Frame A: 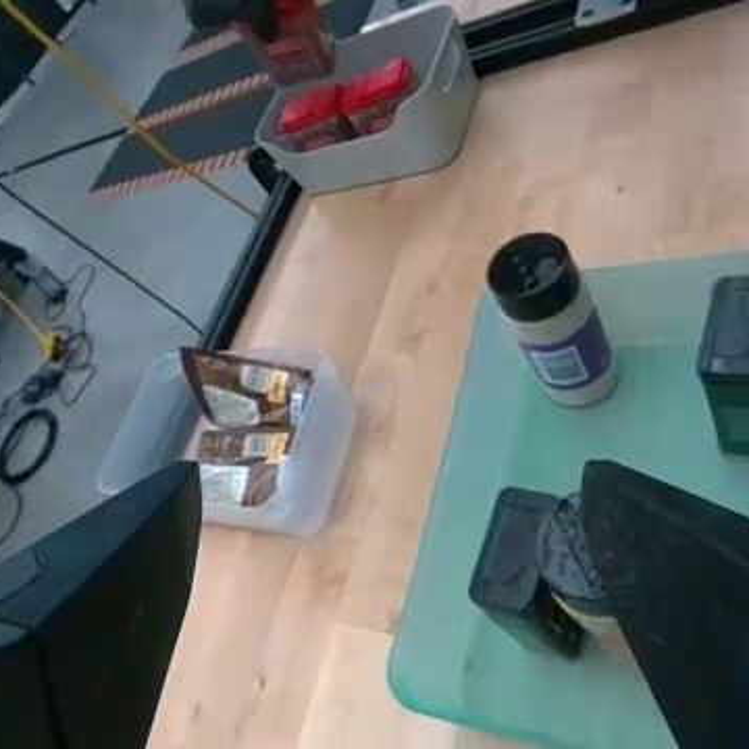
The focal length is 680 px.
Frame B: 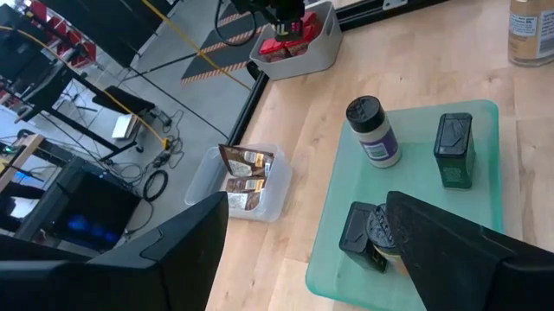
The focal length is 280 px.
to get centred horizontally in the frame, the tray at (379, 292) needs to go left.
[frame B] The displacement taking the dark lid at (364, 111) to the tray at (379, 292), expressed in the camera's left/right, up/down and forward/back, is 1.4 cm to the right, 21.9 cm down and 1.4 cm back.
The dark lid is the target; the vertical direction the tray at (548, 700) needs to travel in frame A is up.
